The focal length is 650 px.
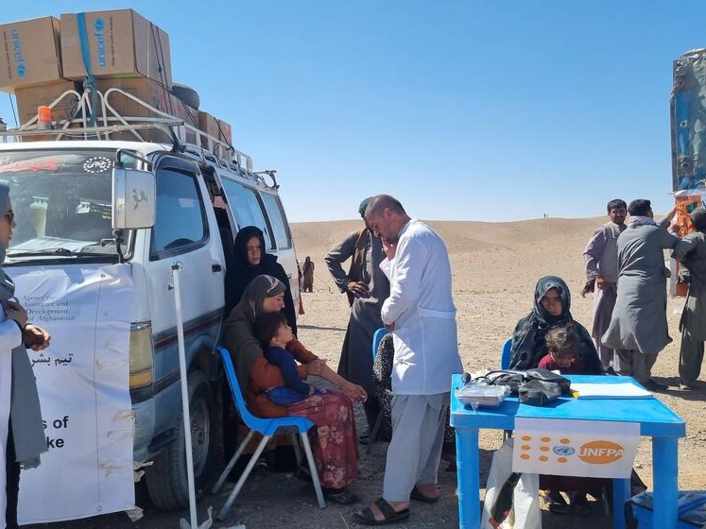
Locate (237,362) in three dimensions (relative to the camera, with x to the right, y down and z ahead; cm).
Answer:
(-75, 63, 422)

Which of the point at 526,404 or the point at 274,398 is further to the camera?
the point at 274,398

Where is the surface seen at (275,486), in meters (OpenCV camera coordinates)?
(-0.54, 1.56, 4.57)

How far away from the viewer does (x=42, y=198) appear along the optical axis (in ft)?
12.5

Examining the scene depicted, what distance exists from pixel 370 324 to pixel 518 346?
1499 millimetres

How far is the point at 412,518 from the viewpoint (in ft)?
12.9

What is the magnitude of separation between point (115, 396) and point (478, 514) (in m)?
1.83

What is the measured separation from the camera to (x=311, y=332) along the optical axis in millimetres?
12025

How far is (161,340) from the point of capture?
3.51 meters

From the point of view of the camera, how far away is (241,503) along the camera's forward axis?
4240mm

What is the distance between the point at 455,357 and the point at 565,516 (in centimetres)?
116

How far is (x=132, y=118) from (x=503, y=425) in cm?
328

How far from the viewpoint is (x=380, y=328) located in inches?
204

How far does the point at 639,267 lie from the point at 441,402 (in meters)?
3.94

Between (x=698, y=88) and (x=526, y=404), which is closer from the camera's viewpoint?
(x=526, y=404)

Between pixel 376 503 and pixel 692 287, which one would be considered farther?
pixel 692 287

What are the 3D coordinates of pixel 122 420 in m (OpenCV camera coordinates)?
(-1.12, 0.76, 3.16)

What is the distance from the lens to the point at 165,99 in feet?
18.7

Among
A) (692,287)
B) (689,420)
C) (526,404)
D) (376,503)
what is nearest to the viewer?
(526,404)

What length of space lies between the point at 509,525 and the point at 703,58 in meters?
6.15

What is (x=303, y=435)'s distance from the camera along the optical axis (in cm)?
401

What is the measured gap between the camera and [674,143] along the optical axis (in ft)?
24.1

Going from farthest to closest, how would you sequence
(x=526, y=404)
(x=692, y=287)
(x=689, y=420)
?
1. (x=692, y=287)
2. (x=689, y=420)
3. (x=526, y=404)
